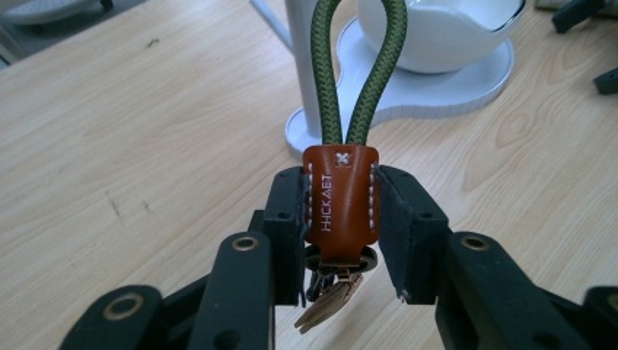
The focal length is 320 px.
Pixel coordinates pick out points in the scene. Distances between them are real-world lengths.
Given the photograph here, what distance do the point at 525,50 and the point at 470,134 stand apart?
0.436 feet

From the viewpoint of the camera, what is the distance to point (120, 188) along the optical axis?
262 millimetres

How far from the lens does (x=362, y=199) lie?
0.093 metres

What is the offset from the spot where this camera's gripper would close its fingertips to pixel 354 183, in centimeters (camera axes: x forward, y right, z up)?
(-2.1, 0.4, 0.5)

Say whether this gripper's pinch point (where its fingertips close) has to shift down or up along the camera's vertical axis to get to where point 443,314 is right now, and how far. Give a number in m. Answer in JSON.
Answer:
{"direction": "down", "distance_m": 0.025}

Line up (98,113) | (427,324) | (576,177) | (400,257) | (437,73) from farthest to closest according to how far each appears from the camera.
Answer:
(98,113) > (437,73) > (576,177) > (427,324) > (400,257)

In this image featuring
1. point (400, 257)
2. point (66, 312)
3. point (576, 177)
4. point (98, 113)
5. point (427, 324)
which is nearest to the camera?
point (400, 257)

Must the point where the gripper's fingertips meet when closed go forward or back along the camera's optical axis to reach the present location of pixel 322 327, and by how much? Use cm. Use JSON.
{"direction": "forward", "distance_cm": 8.0}

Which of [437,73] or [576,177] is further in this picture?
[437,73]

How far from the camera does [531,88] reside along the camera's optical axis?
28.7 centimetres

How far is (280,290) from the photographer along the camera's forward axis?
7.7 cm

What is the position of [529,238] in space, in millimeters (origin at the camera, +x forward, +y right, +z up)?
(213, 149, -43)

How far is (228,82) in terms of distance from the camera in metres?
0.326

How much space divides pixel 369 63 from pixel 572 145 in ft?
0.601

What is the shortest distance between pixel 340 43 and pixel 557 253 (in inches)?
10.21

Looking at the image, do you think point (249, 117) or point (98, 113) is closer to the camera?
point (249, 117)

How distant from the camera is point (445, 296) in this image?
74 mm

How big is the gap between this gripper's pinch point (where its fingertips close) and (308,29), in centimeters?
11.5

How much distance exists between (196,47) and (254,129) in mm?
156

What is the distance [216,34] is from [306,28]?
0.239m

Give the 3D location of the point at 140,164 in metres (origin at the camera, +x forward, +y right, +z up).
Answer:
(0.275, -0.147, 0.010)

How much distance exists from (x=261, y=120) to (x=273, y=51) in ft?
0.336

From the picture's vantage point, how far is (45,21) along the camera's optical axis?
156.8 centimetres

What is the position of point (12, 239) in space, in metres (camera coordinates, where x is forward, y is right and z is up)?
(0.245, -0.231, -0.050)

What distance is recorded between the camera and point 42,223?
0.819ft

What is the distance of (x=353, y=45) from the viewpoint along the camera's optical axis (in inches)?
12.72
